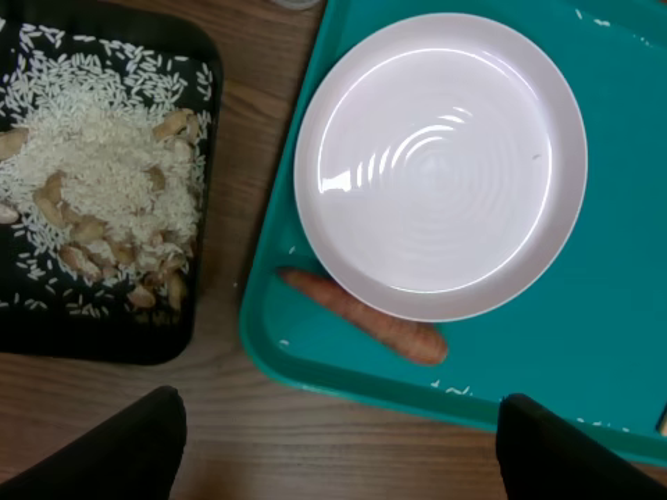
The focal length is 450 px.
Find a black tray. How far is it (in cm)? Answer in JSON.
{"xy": [142, 338], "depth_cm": 28.3}
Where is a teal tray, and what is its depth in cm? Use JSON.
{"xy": [584, 346], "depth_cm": 33.6}
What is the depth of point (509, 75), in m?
0.279
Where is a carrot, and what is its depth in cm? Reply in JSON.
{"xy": [412, 338], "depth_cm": 29.0}
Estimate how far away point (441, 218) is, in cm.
29.8
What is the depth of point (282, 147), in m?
0.281
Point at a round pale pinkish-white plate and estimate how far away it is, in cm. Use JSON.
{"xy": [442, 168], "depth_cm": 29.1}
